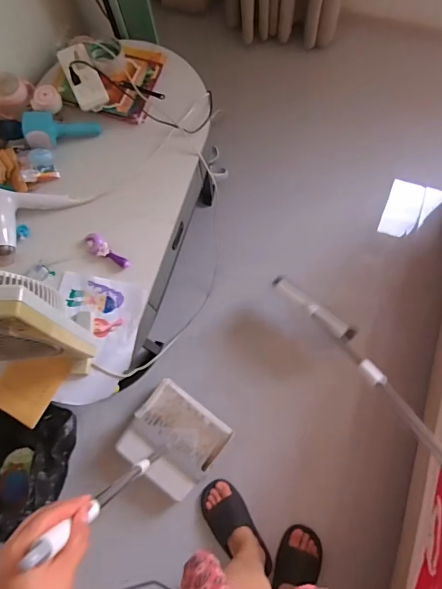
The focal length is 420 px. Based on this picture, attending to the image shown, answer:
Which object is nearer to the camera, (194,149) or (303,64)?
(194,149)

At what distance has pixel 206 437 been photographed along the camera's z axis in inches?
49.56

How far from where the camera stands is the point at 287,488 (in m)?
1.767

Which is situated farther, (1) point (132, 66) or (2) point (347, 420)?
(2) point (347, 420)

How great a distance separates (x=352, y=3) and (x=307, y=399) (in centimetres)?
182.5

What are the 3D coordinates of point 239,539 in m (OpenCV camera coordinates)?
(0.049, 0.655, 1.129)

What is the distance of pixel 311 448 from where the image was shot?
175.2cm

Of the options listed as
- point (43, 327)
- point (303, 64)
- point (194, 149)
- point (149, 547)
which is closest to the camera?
point (43, 327)

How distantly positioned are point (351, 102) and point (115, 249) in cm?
182.3

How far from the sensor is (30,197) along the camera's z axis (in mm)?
1030

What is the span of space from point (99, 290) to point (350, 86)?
6.161ft

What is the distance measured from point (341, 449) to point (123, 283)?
1.180m

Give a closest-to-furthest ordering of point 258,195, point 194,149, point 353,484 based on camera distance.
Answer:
point 194,149, point 353,484, point 258,195

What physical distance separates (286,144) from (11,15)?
157.9 centimetres

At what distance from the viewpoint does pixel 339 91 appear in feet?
7.291

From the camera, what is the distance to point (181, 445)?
1.175m

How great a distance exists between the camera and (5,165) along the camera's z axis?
106.7 cm

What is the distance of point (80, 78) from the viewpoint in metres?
1.078

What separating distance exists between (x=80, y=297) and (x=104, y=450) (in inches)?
23.35

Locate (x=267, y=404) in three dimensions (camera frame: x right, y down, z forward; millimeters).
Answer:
(203, 478, 1836)

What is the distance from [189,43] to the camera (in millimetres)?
1888

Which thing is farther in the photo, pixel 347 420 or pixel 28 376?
pixel 347 420

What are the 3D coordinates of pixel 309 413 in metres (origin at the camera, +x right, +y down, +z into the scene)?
(0.370, 0.498, 1.767)
